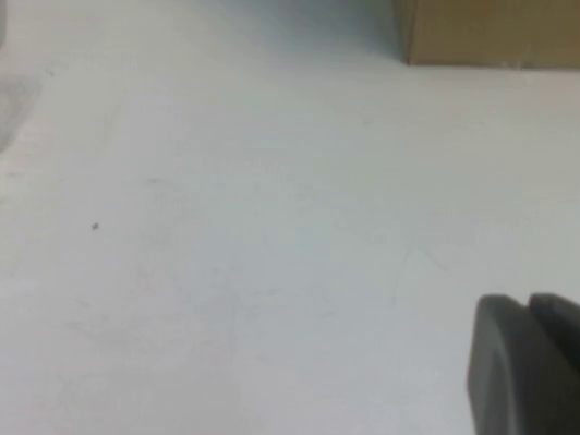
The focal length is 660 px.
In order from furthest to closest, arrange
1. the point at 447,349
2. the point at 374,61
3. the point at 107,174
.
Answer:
the point at 374,61 → the point at 107,174 → the point at 447,349

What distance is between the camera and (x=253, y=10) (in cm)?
57.8

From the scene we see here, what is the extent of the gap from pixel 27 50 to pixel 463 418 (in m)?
0.433

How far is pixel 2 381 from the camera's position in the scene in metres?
0.268

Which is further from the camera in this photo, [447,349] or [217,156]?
[217,156]

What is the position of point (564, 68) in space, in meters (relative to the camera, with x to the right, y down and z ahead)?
(0.194, -0.106, 0.476)

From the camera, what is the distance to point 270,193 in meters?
0.370

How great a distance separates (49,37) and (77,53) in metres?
0.043

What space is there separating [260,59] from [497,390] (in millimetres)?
433

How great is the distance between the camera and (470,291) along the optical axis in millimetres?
309

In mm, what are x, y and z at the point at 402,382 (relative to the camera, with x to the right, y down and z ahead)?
(45, 67, 268)

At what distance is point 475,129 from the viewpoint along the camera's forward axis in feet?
1.387

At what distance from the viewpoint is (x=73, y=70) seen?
49.4 cm

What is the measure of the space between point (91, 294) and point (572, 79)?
1.169ft

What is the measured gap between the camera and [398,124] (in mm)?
427

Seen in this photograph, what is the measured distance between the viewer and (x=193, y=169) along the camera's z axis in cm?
39.0

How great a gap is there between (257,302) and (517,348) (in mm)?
215

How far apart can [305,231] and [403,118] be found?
0.134 m

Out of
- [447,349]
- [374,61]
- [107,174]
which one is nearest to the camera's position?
[447,349]

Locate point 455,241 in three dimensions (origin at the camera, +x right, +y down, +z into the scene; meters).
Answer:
(0.083, 0.012, 0.337)

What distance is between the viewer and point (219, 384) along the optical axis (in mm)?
267

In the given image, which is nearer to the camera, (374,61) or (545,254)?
(545,254)

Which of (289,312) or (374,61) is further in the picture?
(374,61)
